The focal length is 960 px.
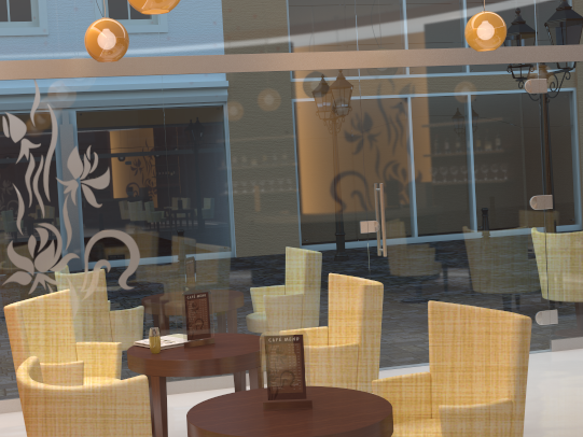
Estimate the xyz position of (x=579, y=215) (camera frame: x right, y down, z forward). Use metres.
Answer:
(2.49, -0.02, 8.55)

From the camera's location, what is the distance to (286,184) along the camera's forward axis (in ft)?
25.3

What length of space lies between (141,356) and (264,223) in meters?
2.43

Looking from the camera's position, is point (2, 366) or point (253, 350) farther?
point (2, 366)

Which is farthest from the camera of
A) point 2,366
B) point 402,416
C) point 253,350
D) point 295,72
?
point 295,72

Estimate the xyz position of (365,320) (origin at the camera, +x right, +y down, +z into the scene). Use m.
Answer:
(0.43, 0.59, 5.59)

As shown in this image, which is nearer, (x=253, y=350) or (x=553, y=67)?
(x=253, y=350)

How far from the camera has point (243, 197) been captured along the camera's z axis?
7.59 meters

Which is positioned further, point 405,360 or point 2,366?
point 405,360

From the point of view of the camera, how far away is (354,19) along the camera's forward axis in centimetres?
784

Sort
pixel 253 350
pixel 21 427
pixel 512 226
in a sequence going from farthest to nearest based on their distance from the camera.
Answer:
pixel 512 226 > pixel 21 427 > pixel 253 350

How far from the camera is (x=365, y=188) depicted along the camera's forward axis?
26.0 feet

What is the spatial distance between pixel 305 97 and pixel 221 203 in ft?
3.63

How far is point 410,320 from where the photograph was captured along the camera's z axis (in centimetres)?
808

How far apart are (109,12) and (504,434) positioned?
4590 mm

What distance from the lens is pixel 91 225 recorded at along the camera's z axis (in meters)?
7.22

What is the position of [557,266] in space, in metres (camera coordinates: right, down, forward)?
(2.30, 0.41, 8.50)

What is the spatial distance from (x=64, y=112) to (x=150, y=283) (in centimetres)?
147

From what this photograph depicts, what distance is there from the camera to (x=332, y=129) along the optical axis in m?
7.81

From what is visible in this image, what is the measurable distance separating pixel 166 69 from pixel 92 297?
73.1 inches

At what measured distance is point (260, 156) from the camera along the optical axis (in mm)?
7628

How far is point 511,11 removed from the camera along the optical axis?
27.2ft

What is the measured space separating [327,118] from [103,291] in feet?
7.44
